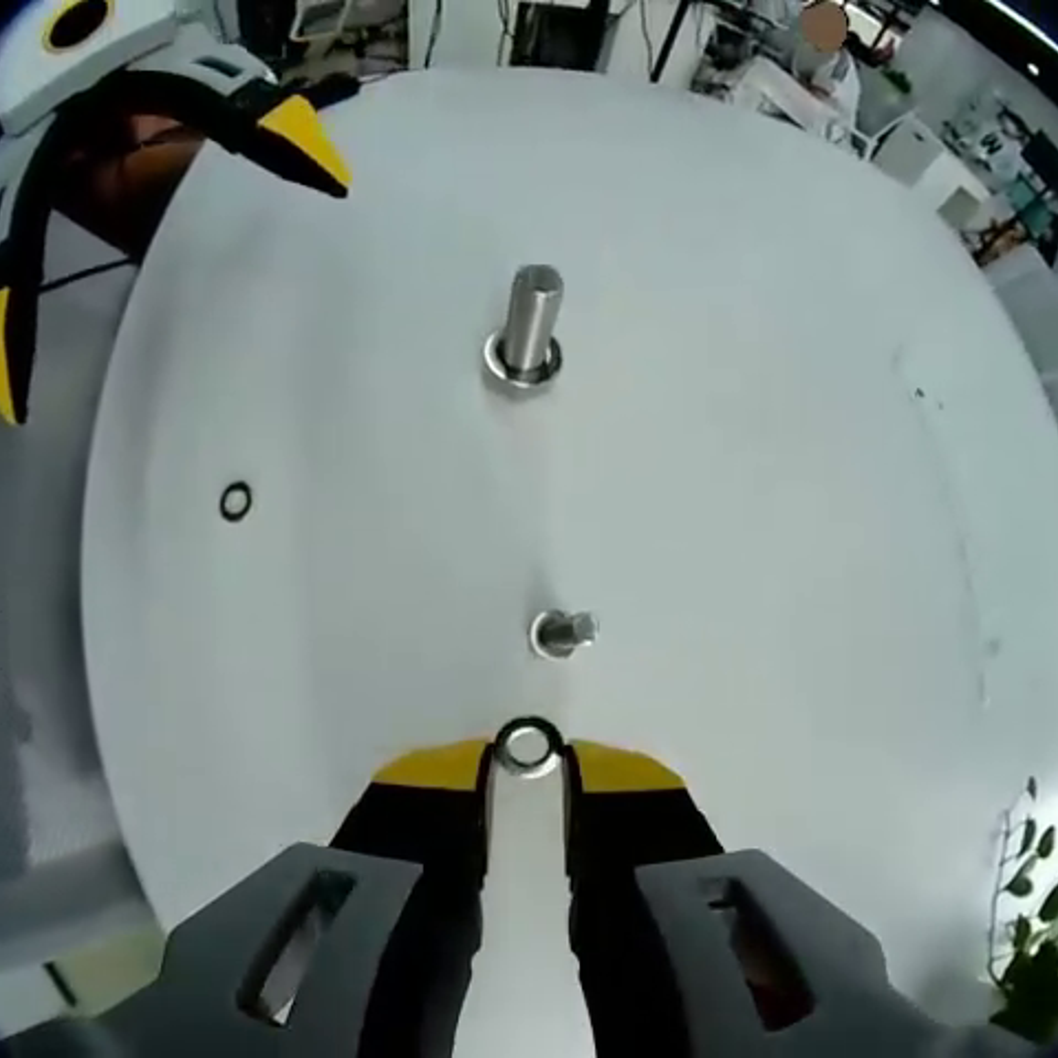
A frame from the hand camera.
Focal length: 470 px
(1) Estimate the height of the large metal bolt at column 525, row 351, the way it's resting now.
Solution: 66mm
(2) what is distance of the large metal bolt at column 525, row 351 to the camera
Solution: 184mm
